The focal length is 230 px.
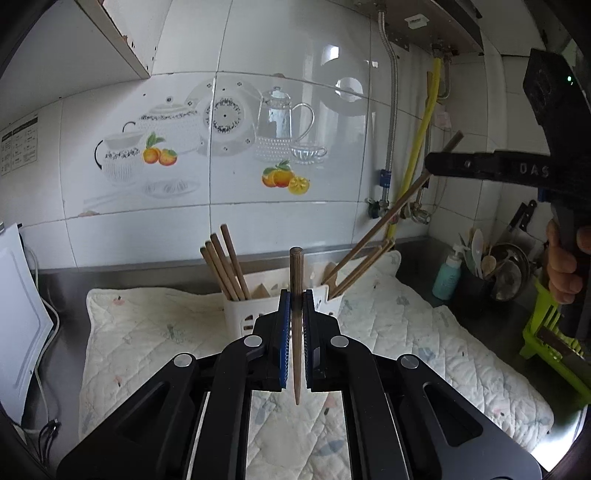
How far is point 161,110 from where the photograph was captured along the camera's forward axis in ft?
0.971

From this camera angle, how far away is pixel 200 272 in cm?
41.2

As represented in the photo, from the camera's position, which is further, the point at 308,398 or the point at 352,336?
the point at 352,336

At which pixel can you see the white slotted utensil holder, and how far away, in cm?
(240, 314), 28.3 cm

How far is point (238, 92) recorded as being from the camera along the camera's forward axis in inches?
13.28

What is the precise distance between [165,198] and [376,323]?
1.611 ft

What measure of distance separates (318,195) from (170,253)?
12.97 inches

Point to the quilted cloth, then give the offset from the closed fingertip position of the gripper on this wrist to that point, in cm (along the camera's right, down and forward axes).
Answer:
(148, 332), offset (-29.0, 14.7, 21.2)

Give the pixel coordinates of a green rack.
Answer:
(534, 337)

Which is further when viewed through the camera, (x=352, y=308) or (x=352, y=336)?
(x=352, y=308)

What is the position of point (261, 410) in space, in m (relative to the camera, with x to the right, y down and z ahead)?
(-0.052, 0.242, 0.252)

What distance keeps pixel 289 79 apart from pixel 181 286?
0.457 metres

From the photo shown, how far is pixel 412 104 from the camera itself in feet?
1.577

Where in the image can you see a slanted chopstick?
(391, 212)

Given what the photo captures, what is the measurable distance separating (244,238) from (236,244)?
0.020 metres

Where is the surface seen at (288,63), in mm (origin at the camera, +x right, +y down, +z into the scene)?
(-18, -339, 345)

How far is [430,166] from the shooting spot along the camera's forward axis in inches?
6.06

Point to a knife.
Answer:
[526,217]

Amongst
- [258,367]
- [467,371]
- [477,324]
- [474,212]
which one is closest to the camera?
[258,367]

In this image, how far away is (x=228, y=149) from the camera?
14.69 inches

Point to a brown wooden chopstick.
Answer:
(297, 280)

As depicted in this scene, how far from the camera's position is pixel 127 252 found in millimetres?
359

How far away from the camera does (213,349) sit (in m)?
0.346
